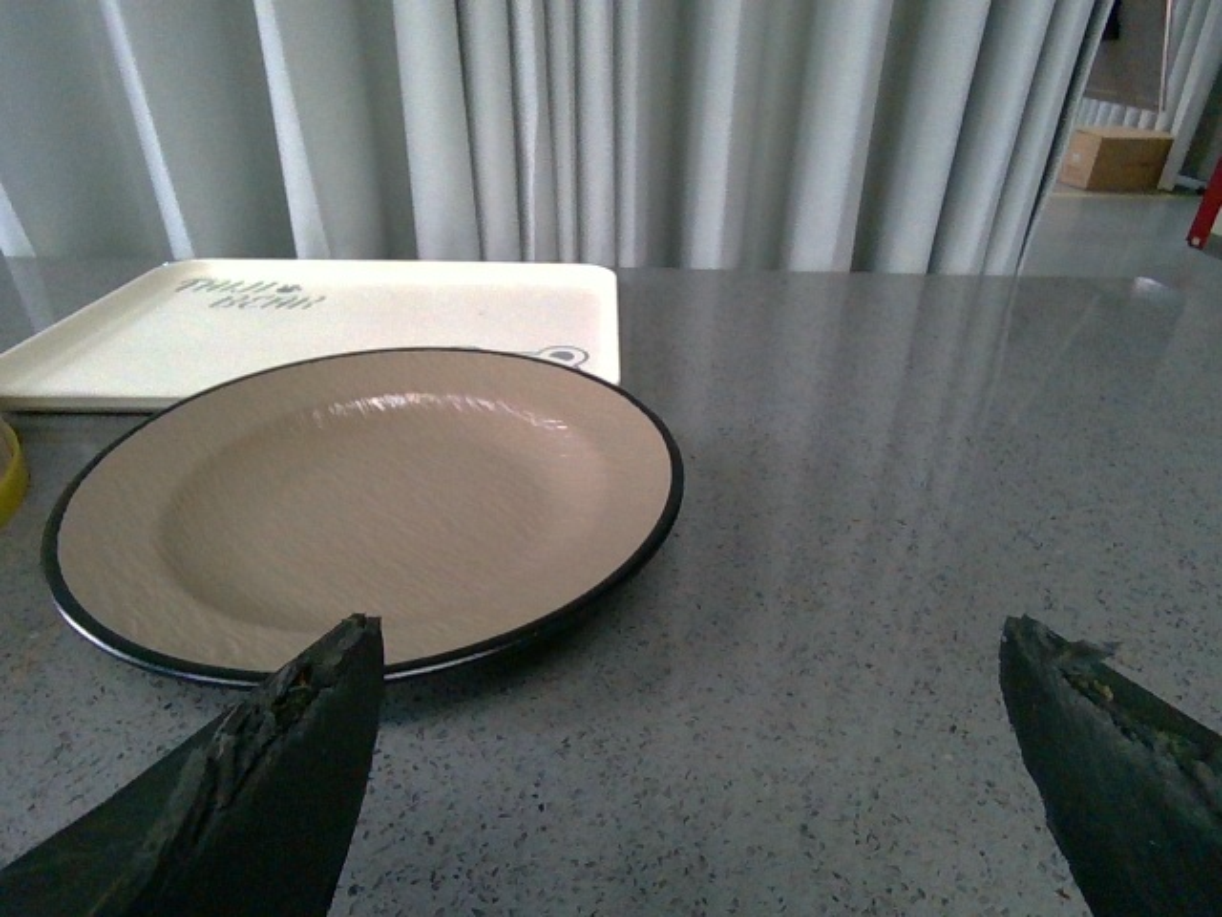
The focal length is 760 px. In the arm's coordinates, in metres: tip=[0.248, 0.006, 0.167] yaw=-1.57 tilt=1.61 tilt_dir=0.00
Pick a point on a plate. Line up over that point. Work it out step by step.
Plate: at (365, 499)
Going straight down, the gripper lands: below the picture
Error right in the picture ≈ -0.114 m
Error up in the picture ≈ 0.200 m
Picture right, in the arm's axes = (cos(yaw), sin(yaw)) = (cos(-1.57), sin(-1.57)) = (0.001, -1.000)
Picture up, in the arm's axes = (-sin(yaw), cos(yaw)) = (1.000, 0.001)
Move = error right × picture right + error up × picture up = -0.114 × (0.001, -1.000) + 0.200 × (1.000, 0.001) = (0.200, 0.114) m
Target = tip + move = (0.248, 0.006) + (0.200, 0.114) = (0.448, 0.120) m
Length of the move = √(0.200² + 0.114²) = 0.230 m
Lined up already (within 0.02 m)? 0.230 ≥ 0.02, so no
